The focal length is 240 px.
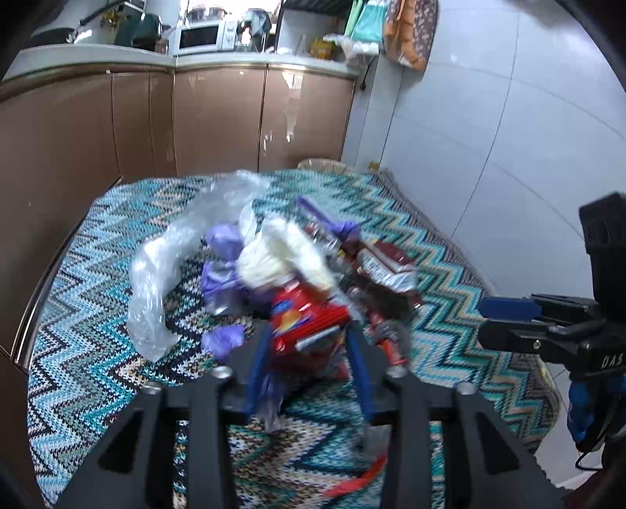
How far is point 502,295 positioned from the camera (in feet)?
1.75

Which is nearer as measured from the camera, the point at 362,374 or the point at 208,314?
the point at 362,374

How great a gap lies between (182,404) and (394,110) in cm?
124.7

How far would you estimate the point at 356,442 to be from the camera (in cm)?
12.6

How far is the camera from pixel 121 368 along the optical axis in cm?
13.0

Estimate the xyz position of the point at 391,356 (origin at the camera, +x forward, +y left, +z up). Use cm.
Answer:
(15.0, -5.6, -6.4)

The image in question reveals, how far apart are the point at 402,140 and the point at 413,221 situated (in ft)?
2.56

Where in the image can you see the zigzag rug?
(98,345)

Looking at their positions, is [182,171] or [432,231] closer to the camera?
[432,231]

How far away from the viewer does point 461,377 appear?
0.17 m

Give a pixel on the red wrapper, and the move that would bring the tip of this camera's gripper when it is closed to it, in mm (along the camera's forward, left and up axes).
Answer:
[305,320], offset (-27, 2, 9)

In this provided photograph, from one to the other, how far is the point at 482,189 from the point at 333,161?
0.76 meters

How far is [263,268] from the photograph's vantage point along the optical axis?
0.14m

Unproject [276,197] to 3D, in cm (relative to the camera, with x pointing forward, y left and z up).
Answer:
(35.0, 5.2, 9.9)

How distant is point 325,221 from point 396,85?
1033 mm

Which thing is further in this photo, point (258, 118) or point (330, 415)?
point (258, 118)

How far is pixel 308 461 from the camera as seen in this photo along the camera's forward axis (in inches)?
4.48

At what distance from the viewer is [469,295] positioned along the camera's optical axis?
0.25 meters

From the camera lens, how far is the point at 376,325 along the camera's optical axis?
18.1cm
